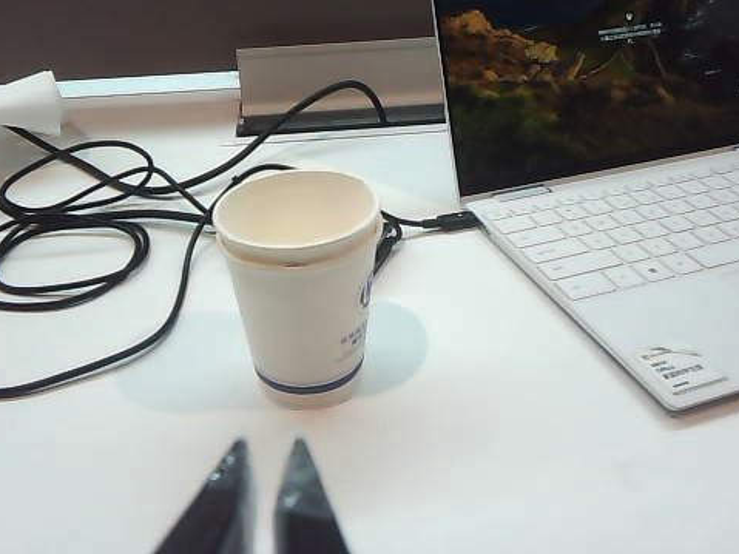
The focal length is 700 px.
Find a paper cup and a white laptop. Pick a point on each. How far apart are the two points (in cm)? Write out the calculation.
Paper cup: pixel (298, 230), depth ≈ 33.9 cm
White laptop: pixel (613, 30), depth ≈ 50.8 cm
Gap in the image plane ≈ 25.6 cm
Depth gap = 50.8 − 33.9 = 16.9 cm
Distance = √(gap in the image plane² + depth gap²) = √(25.6² + 16.9²) = 30.7 cm
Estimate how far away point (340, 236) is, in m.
0.28
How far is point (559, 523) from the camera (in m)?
0.27
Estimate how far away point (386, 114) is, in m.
0.66
